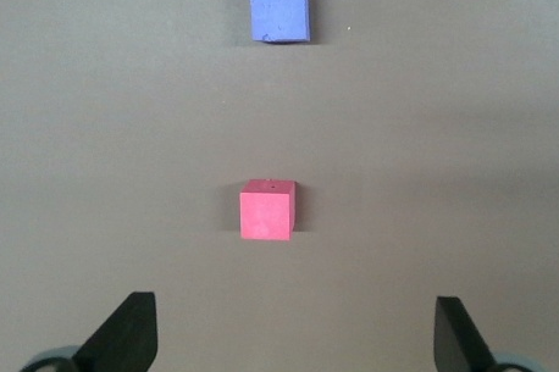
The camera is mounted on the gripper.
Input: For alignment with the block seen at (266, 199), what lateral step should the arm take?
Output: left 61 mm
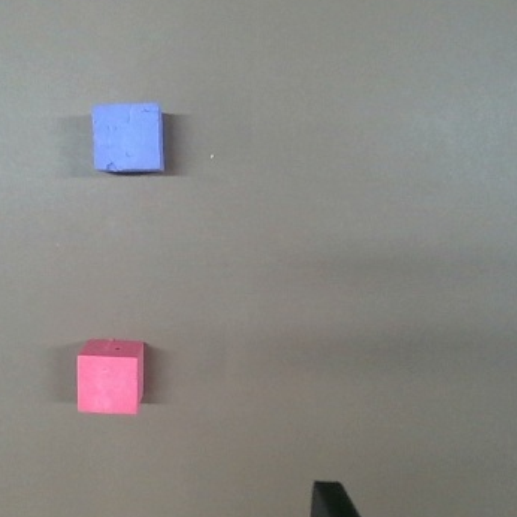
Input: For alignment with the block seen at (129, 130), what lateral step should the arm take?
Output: left 35 mm
